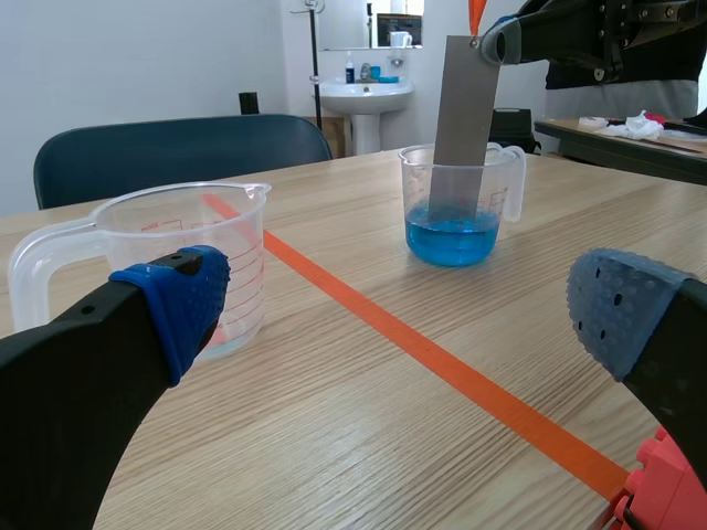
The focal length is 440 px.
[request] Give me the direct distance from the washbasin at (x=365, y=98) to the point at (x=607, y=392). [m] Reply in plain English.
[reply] Straight-line distance, the washbasin at (x=365, y=98) to the point at (x=607, y=392): 1.791 metres.
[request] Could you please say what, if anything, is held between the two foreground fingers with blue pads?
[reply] Nothing is held between those two fingers.
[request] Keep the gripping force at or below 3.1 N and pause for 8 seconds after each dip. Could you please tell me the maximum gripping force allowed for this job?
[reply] The maximum gripping force allowed is 3.1 N.
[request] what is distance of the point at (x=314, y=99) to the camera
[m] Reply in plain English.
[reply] The estimated depth of the point at (x=314, y=99) from the camera is 1.868 metres.
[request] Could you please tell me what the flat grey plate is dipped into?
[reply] A clear cup of blue liquid
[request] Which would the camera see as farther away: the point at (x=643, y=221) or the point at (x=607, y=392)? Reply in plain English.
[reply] Of the point at (x=643, y=221) and the point at (x=607, y=392), the more remote from the camera is the point at (x=643, y=221).
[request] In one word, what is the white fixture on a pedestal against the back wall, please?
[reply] Sink
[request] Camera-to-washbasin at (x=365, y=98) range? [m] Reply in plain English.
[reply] The z-distance from the camera to the washbasin at (x=365, y=98) is 1.825 metres.
